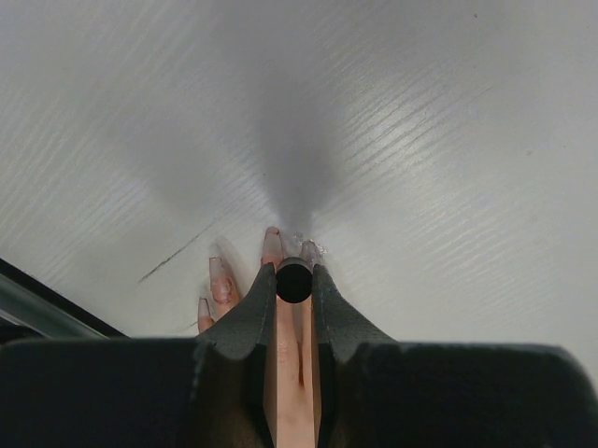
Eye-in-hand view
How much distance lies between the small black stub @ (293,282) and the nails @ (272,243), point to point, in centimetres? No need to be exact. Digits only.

4

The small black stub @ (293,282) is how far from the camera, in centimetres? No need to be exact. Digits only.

14

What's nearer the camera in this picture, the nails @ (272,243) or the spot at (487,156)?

spot at (487,156)

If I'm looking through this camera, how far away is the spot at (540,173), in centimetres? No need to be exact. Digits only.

15

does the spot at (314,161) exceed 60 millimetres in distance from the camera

yes

